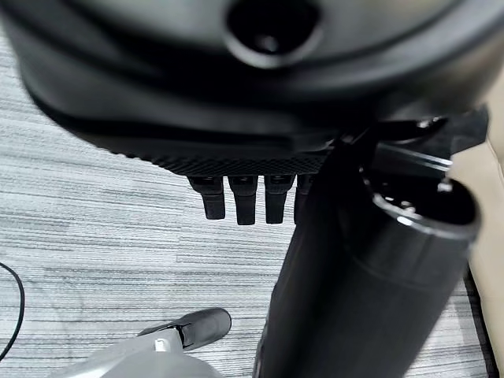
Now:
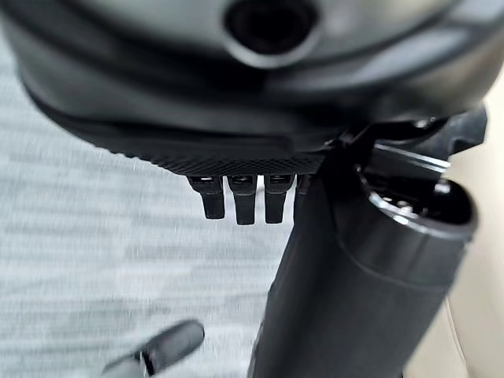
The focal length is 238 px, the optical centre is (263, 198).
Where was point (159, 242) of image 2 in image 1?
hidden
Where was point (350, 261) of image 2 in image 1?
on the gripper
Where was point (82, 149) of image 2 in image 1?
hidden
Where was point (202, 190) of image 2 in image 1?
on the gripper
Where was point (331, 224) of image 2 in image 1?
on the gripper
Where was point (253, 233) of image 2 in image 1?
hidden
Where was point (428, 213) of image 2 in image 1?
on the gripper
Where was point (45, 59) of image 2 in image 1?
on the gripper
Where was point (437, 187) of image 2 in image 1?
on the gripper
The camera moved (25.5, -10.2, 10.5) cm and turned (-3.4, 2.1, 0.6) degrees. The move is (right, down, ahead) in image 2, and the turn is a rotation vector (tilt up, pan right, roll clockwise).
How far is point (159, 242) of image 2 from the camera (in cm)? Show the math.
Same point in image 1: hidden, so can't triangulate
Depth ≈ 57.7 cm
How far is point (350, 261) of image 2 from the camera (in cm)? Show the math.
Same point in image 1: it moves with the camera, so can't triangulate
Depth ≈ 6.2 cm
